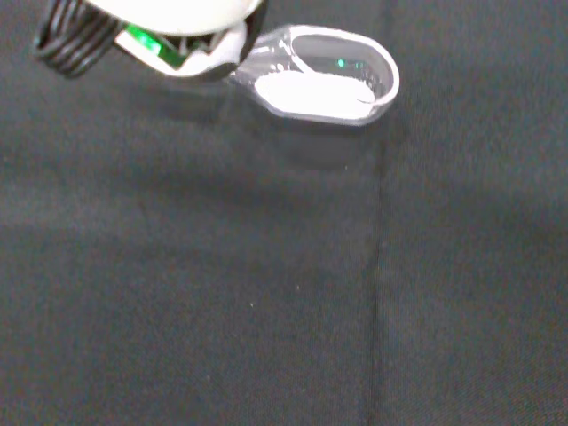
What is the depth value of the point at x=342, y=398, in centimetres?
17.5 centimetres, roughly.
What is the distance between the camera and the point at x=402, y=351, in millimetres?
That's 182 millimetres.
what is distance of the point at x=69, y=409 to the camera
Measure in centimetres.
That's 17.2 centimetres.
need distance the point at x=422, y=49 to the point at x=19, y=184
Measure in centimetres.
Somewhere around 17.6 centimetres.
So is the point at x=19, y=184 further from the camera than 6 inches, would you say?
yes
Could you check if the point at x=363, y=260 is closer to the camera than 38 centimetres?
yes
